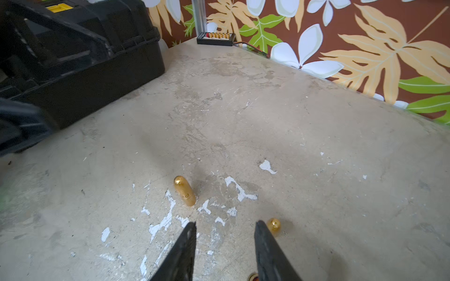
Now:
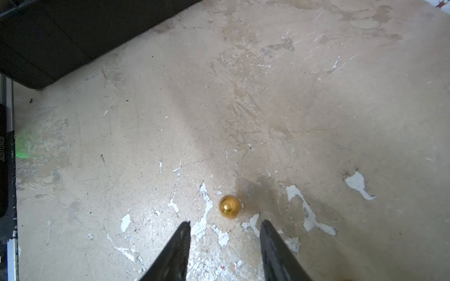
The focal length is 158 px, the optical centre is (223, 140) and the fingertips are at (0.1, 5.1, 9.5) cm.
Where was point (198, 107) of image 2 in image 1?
[160, 142]
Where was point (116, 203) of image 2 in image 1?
[96, 222]
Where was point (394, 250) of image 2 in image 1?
[290, 198]
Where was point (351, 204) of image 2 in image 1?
[264, 178]
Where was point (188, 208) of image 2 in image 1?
[157, 210]
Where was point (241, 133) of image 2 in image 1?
[192, 152]
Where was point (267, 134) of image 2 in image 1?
[209, 149]
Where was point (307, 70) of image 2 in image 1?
[231, 109]
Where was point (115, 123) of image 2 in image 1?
[94, 165]
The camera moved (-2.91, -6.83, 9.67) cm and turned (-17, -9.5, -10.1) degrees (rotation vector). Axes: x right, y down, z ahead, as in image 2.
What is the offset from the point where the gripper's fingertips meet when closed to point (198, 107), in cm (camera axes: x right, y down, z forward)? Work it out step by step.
Match in image 1: (160, 142)
Lens distortion: small, but non-square pixels can throw off triangulation
Depth ≈ 24.0 cm
Right of the camera ≈ -3.9 cm
Down from the camera ≈ -4.7 cm
Offset = (right, down, depth) - fingertips = (-3.9, -4.7, 24.0) - (0.1, 5.1, 9.5) = (-4.0, -9.8, 14.5) cm
Between the fingers? no
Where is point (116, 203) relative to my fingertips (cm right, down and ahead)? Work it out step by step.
Match in image 1: (96, 222)
Lens distortion: small
Corrected for the turn = (96, 222) rotated by (17, 9.5, 10.1) degrees = (136, 147)
Disparity in y = 147 - 203 = -56 px
Pixels from centre = 147 - 140 = 7 px
Depth = (focal length * move down - pixels from centre * move ahead) / disparity = (158 * (-6.83) - 7 * 9.67) / (-56) = (-1079.14 - 67.69) / (-56) = -1146.83 / (-56) = 20.5 cm
Right of the camera ≈ -14.0 cm
Down from the camera ≈ 7.7 cm
Offset = (right, down, depth) - fingertips = (-14.0, 7.7, 20.5) - (0.1, 5.1, 9.5) = (-14.1, 2.6, 11.0) cm
Between the fingers? no
